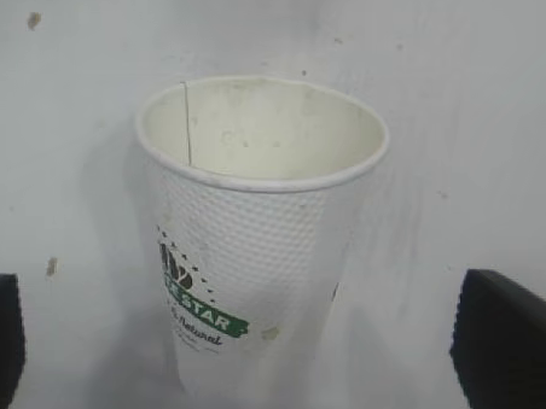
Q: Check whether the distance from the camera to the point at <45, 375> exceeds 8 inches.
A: Yes
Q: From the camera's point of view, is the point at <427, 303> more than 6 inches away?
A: Yes
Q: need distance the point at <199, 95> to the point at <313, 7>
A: ~2.4 inches
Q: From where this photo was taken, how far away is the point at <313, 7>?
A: ~10.1 inches
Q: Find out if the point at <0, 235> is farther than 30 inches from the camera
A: No
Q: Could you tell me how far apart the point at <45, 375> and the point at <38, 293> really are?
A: ~2.0 inches
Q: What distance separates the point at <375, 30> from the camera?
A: ~10.2 inches
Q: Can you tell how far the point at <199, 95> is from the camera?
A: ~9.8 inches
